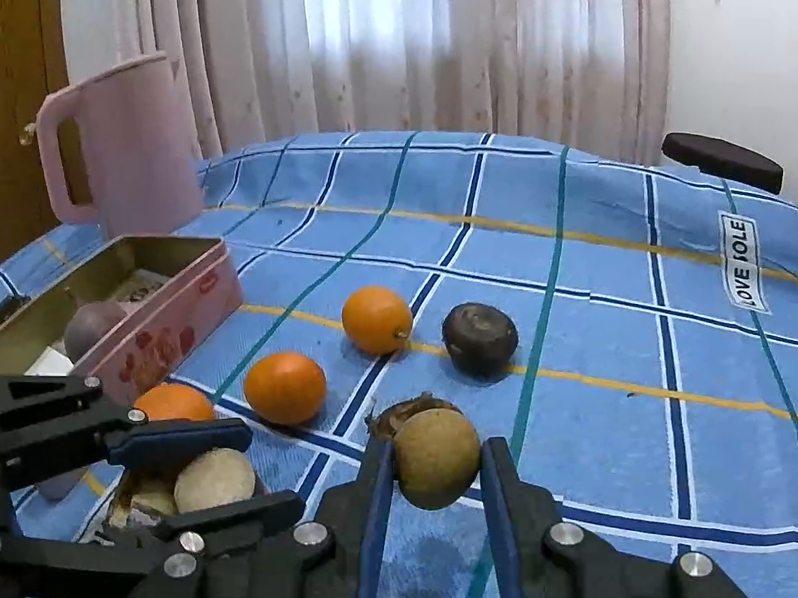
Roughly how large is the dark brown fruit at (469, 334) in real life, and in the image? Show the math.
True size ≈ 3.8 cm
Opposite edges: (443, 322), (512, 355)
Size in pixels = √((512 - 443)² + (355 - 322)²) = 76 px
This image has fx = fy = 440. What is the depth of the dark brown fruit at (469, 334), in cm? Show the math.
Depth = focal length · true size / size in pixels = 440 · 3.8 / 76 = 22.0 cm
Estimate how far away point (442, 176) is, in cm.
37.7
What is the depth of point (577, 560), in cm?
7.0
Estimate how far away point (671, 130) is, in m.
1.977
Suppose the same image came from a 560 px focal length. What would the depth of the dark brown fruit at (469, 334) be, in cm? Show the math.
Depth = focal length · true size / size in pixels = 560 · 3.8 / 76 = 28.0 cm
